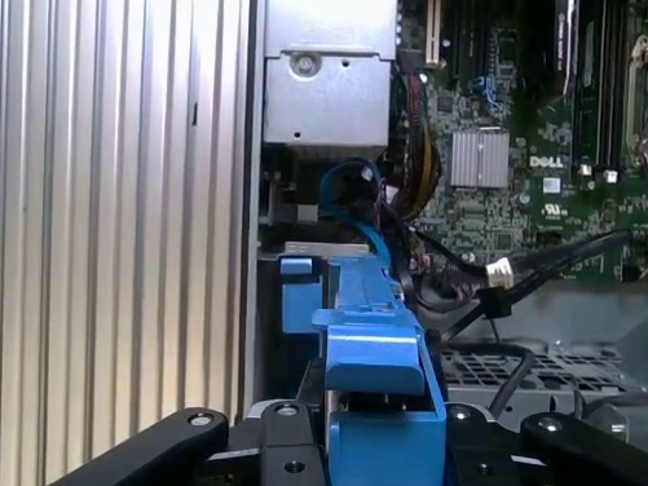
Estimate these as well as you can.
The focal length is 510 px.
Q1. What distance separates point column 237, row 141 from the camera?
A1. Looks like 41.8 cm.

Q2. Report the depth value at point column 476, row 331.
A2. Maybe 41.6 cm.

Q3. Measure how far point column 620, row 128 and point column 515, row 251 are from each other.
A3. My estimate is 12.1 cm.

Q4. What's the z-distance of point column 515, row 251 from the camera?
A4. Close to 40.4 cm.

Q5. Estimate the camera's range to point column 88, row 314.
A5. I'd estimate 43.0 cm.

